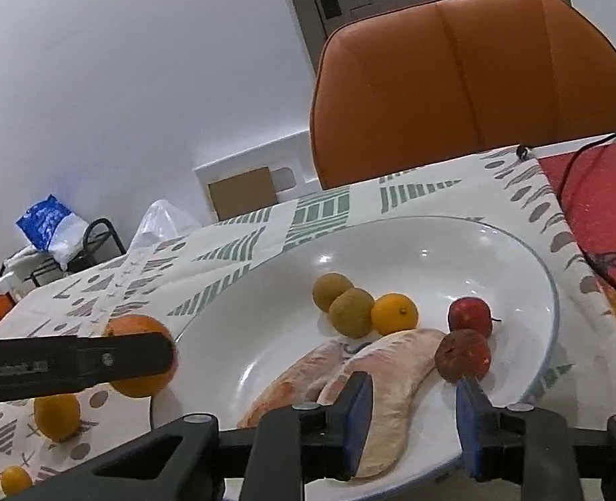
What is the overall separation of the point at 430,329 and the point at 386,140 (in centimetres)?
48.0

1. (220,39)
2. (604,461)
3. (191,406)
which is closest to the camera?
(604,461)

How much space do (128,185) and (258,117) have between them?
0.610 metres

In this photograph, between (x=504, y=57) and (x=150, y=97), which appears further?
(x=150, y=97)

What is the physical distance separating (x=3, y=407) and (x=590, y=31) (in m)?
0.840

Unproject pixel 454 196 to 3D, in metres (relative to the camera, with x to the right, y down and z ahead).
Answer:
(0.120, -0.046, 0.397)

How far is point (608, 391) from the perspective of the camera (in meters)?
0.169

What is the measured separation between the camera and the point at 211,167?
5.831ft

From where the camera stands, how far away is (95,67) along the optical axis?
1697 mm

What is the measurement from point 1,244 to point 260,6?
5.467 ft

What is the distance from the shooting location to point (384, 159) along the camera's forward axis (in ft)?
2.212

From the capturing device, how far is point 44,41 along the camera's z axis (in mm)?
1667

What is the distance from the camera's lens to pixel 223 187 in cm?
179.0

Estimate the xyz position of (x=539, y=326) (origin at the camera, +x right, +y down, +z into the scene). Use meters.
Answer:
(0.094, 0.032, 0.187)

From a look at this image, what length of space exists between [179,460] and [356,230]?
0.255 meters

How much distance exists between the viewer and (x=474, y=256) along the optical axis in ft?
0.854

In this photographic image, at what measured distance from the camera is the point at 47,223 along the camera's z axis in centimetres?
185.7

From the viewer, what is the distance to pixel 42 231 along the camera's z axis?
1820 mm

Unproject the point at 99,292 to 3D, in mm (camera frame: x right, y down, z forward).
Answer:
(-233, 44, 516)

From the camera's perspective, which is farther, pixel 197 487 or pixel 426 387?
pixel 426 387

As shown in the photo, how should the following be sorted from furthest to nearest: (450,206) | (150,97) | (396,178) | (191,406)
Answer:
(150,97) > (396,178) > (450,206) > (191,406)

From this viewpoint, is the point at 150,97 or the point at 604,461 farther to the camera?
the point at 150,97

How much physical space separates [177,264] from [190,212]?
4.795 feet
